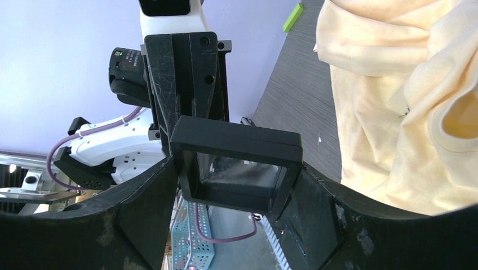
(1) For alignment with the garment located at (397, 46), is a rightward move of the end effector required? True or false?
Solution: true
(2) In gripper-forward terms, how far away is the garment located at (397, 46) from the tips, in inches?
Solution: 7.4in
